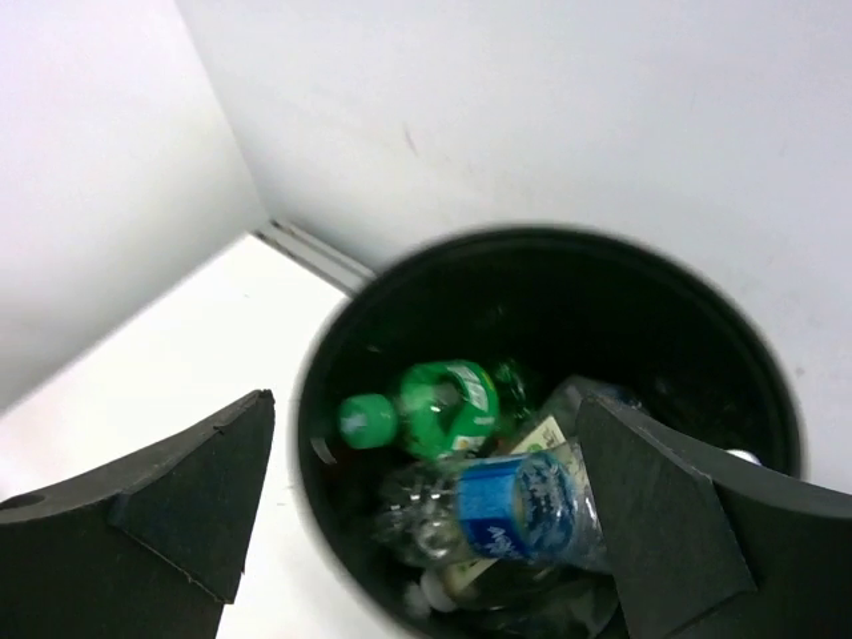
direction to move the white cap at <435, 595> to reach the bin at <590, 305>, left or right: right
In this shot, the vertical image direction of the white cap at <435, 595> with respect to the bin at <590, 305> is down.
